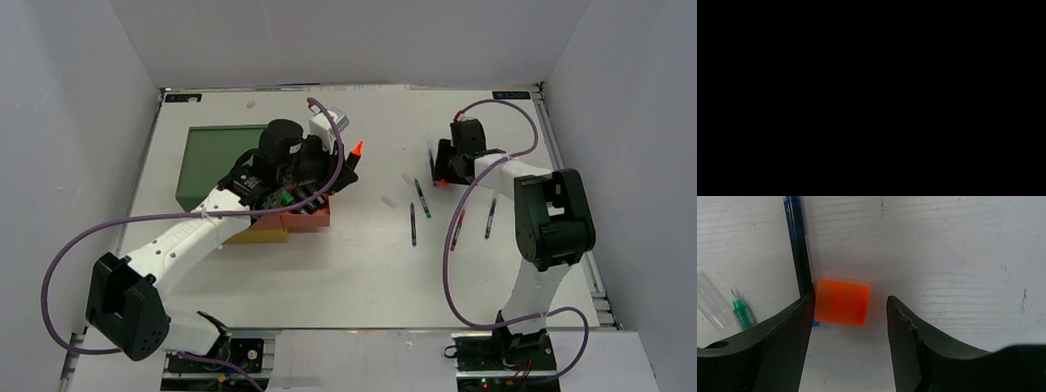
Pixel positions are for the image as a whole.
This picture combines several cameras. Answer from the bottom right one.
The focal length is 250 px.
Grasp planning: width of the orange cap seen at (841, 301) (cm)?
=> 3 cm
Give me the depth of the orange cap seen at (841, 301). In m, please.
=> 0.15 m
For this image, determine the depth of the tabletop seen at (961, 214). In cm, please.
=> 14 cm
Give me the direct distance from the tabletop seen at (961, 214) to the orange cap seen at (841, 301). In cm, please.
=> 9 cm
